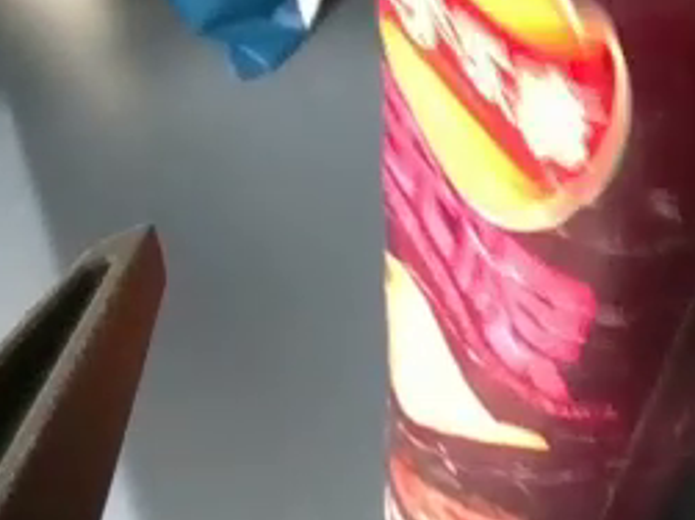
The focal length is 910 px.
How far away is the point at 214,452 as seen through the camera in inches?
10.35

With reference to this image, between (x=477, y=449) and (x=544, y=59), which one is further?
(x=477, y=449)

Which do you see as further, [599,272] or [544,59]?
[599,272]

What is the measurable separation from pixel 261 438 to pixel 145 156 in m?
0.127

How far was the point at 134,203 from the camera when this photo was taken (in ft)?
1.071

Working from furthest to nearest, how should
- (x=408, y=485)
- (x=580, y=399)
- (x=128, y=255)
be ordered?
(x=408, y=485), (x=580, y=399), (x=128, y=255)

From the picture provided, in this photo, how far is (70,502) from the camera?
94 millimetres

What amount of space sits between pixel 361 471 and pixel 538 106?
0.576 feet

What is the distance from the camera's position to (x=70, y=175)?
33.6 centimetres

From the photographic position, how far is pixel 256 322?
0.292 m

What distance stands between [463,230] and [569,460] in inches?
2.06

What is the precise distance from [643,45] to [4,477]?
0.072 metres

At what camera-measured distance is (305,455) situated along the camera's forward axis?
0.261 m

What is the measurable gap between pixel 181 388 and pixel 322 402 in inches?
1.67

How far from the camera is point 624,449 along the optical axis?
0.491ft

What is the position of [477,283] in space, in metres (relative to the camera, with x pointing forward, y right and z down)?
(0.131, 0.019, 0.003)

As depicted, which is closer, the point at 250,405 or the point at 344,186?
the point at 250,405

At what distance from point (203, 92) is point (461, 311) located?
0.811ft

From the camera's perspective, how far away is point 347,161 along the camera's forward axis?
0.337m

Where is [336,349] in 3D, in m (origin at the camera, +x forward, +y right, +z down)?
(0.284, -0.003, 0.028)

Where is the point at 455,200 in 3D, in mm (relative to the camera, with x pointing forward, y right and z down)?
(122, 15, -8)

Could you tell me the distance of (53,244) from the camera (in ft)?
1.033

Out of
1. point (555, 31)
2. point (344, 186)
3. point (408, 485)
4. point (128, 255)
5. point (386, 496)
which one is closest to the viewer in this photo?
point (555, 31)
